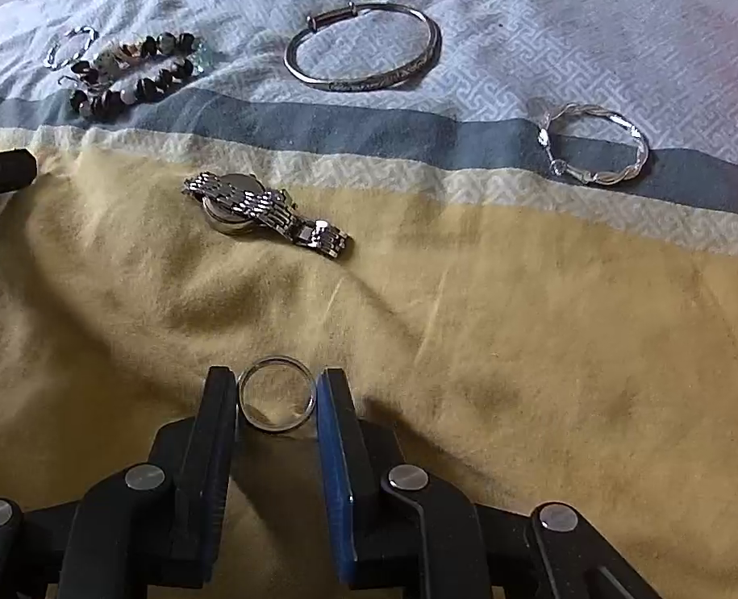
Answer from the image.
| the point at (30,168) depth value (centimeters) | 17.5 |
| the point at (587,345) depth value (centimeters) | 11.9 |
| the point at (335,299) depth value (centimeters) | 13.9 |
